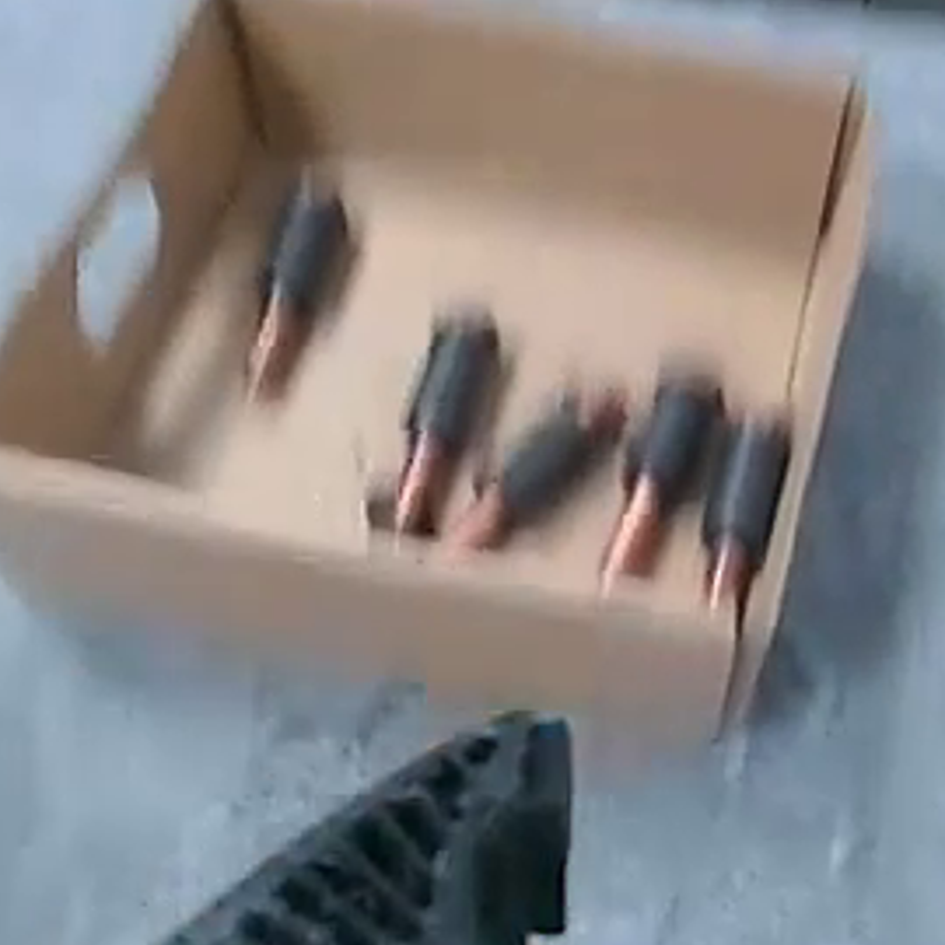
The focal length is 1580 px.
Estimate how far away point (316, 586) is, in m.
0.367
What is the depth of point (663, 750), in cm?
38.5
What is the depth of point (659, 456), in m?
0.405
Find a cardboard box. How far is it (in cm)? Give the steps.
Position in the image: (642, 201)
Edges: (331, 664), (482, 9)
Apparent span = sqrt((482 - 331)^2 + (664 - 9)^2) = 672 px
Physical span ≈ 18.2 cm
Depth = focal length * physical span / apparent span = 1580 * 18.2 / 672 = 42.8 cm
